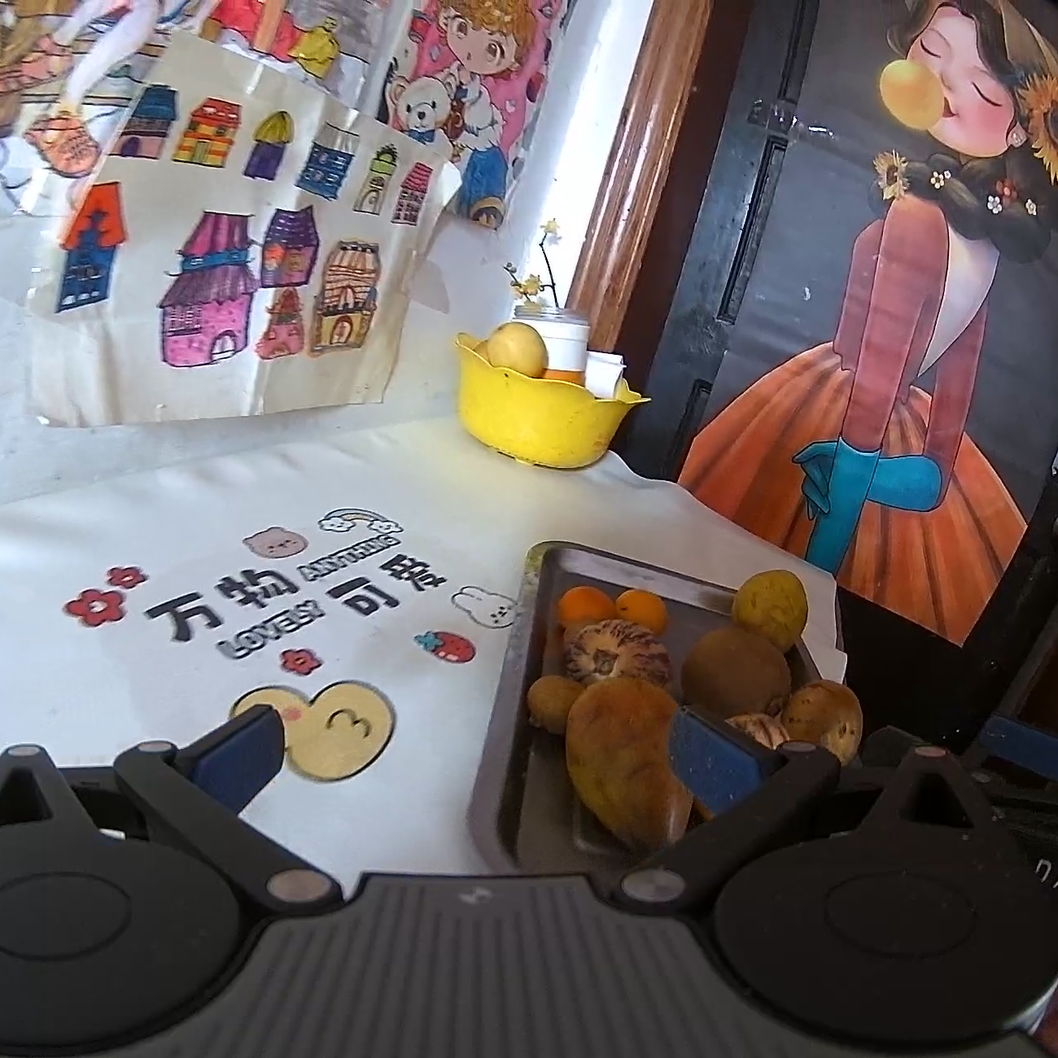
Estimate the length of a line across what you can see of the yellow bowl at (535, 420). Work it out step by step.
Actual size ≈ 16.4 cm
Edges: (460, 388), (615, 433)
Size in pixels = √((615 − 460)² + (433 − 388)²) = 161 px
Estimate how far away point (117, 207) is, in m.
0.265
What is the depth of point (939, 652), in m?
0.786
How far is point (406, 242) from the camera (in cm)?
49.6
